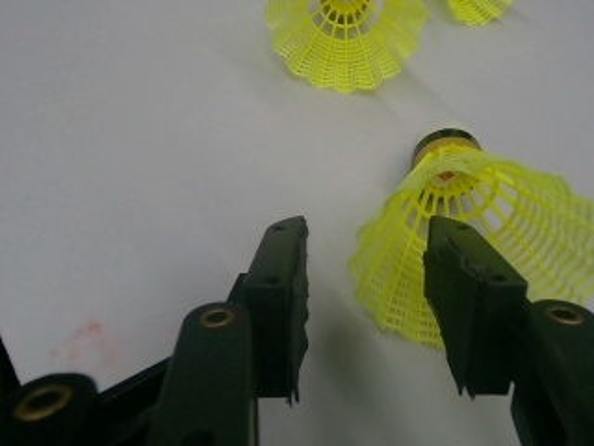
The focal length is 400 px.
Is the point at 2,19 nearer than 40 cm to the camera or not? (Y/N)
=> Y
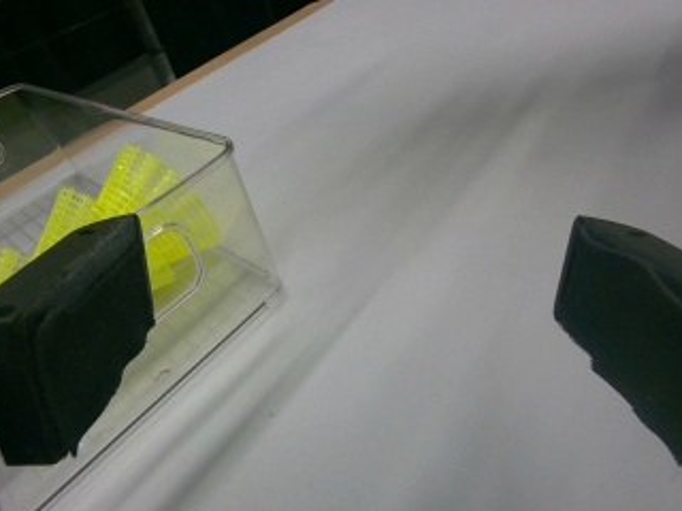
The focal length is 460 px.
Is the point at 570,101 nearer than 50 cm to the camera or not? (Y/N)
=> Y
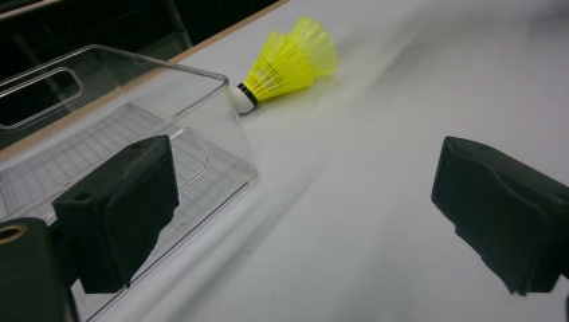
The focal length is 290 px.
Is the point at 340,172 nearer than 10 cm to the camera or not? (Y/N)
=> N
